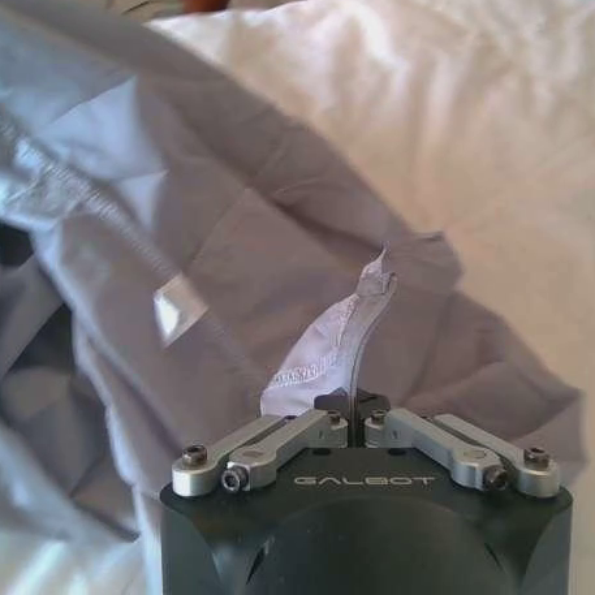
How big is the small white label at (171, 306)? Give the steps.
Physical size ≈ 2.6 cm
Endpoints: (159, 290), (188, 328)
Size in the image = √((188 − 159)² + (328 − 290)²) = 48 px
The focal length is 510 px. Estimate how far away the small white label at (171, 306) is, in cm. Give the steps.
Depth = focal length × physical size ÷ size in the image = 510 × 2.6 ÷ 48 = 27.6 cm
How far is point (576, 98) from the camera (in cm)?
63.9
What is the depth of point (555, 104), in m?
0.61
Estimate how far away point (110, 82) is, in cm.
29.6
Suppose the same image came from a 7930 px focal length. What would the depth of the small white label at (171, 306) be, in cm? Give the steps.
Depth = focal length × physical size ÷ size in the image = 7930 × 2.6 ÷ 48 = 429.5 cm
